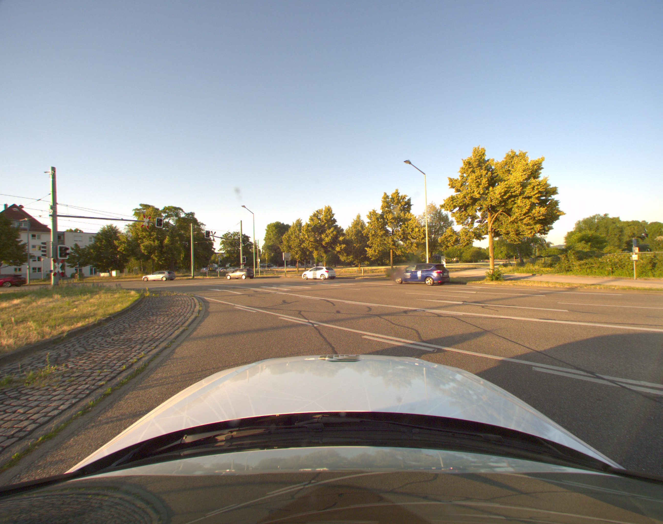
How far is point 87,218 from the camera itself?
19.4 metres

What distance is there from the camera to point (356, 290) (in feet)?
48.7

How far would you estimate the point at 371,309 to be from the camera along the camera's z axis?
8295mm

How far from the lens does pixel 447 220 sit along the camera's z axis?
1247 inches

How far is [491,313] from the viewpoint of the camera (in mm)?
7452

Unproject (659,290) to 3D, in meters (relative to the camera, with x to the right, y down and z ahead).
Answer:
(15.48, 1.43, 11.88)

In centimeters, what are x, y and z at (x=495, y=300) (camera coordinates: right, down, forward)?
(648, 160, 1006)

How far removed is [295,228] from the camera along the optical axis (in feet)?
147

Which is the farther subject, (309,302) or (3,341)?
(309,302)

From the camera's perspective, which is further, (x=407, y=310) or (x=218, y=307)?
(x=218, y=307)

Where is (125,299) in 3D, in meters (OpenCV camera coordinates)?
(-8.68, 1.60, 10.22)

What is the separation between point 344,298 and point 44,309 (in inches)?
411

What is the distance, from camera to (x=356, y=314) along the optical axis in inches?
296

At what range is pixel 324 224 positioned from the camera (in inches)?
1288

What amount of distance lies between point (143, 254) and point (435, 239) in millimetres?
44095

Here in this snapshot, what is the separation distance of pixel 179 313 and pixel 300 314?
3766mm

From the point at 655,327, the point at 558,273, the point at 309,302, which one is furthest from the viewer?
the point at 558,273

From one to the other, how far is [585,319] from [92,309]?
47.4ft

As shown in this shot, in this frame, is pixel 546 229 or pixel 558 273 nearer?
pixel 546 229

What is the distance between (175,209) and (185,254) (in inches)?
490

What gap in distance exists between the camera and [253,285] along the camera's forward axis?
19.6 metres

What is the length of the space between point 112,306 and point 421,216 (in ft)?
106

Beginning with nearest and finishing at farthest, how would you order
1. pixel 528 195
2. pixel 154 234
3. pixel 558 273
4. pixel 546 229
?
pixel 528 195 < pixel 546 229 < pixel 558 273 < pixel 154 234
